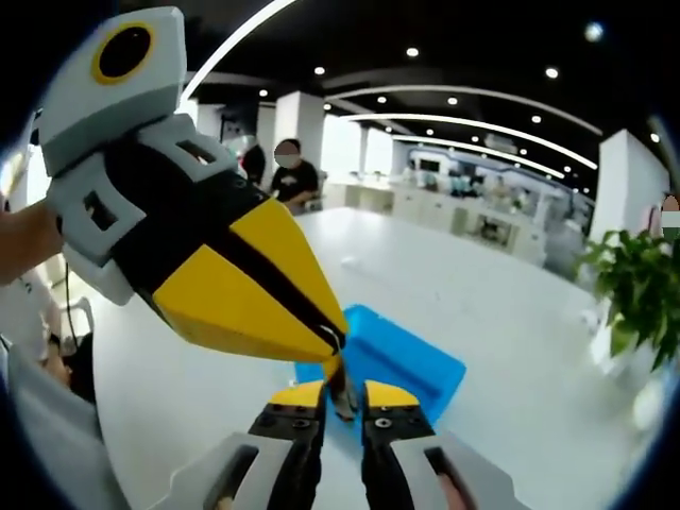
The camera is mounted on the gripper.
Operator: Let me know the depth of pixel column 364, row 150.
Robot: 4.69 meters.
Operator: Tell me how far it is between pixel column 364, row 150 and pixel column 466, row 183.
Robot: 2.42 meters.
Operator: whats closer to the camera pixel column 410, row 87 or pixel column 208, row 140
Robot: Pixel column 208, row 140.
